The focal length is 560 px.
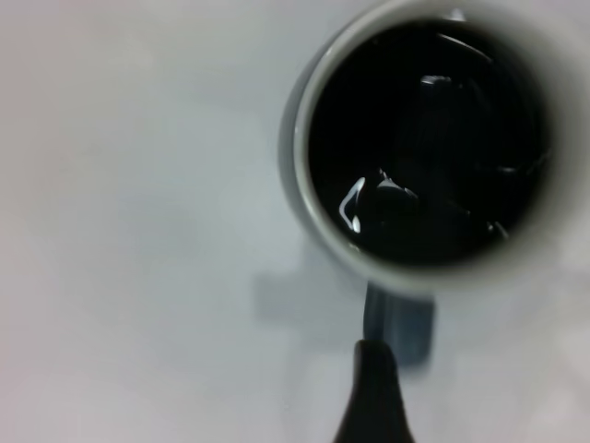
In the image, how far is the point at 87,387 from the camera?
28.5 cm

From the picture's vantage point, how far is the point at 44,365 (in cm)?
28.3

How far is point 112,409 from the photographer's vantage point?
0.287m

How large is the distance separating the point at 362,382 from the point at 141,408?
0.699 feet

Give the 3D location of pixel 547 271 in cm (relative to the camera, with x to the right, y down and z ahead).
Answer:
(12.5, 2.2, 27.5)

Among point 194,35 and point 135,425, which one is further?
point 135,425

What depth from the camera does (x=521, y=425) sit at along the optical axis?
0.287 metres

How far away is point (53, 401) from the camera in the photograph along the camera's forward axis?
0.287 m

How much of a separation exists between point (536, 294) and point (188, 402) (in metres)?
0.181

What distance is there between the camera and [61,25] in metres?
0.260

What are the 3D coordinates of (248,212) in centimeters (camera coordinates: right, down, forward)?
(-2.0, -0.7, 26.9)

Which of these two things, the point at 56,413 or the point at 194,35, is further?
the point at 56,413

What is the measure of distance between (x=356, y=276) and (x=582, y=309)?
0.111 metres

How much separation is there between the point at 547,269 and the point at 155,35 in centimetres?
21.7

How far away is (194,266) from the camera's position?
0.274m

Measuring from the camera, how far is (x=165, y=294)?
0.907 ft

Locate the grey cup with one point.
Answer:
(419, 147)
